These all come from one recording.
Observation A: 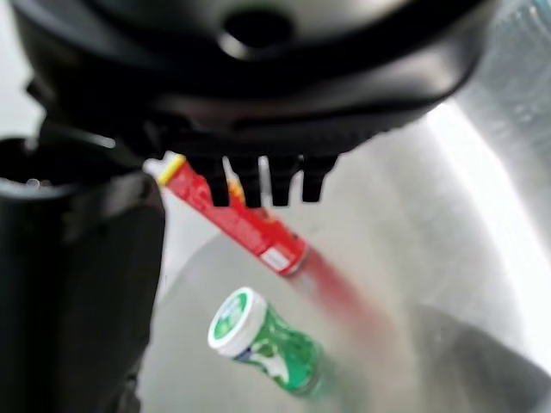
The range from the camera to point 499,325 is 13.0 cm.
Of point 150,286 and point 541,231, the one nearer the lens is point 150,286.
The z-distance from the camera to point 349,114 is 5.7 cm.
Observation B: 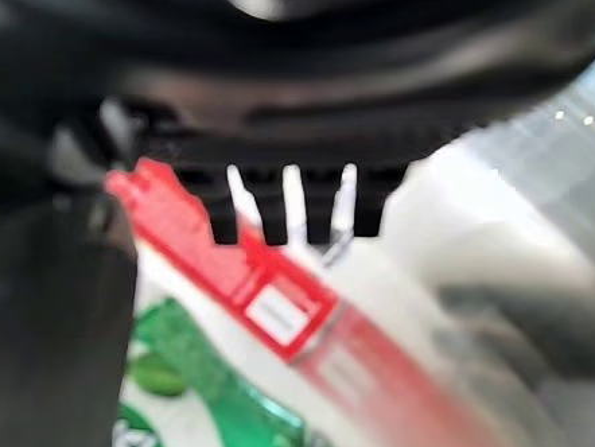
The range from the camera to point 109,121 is 6.4 cm.
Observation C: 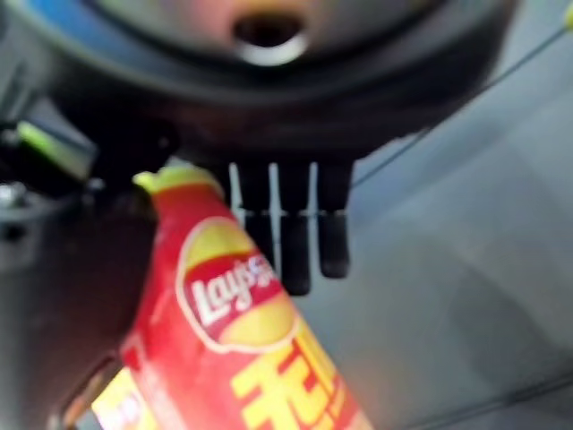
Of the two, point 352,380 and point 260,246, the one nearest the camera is point 260,246.
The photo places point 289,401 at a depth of 7.2 cm.
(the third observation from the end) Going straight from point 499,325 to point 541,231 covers 5.7 cm.
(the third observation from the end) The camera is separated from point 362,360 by 18.6 cm.
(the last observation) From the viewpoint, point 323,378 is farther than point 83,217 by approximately 2.7 cm.
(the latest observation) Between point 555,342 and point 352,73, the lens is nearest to point 352,73.
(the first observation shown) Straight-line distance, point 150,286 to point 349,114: 7.1 cm.
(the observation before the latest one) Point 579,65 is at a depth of 5.7 cm.
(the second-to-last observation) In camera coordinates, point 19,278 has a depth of 5.7 cm.
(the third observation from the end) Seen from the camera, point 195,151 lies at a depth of 7.2 cm.
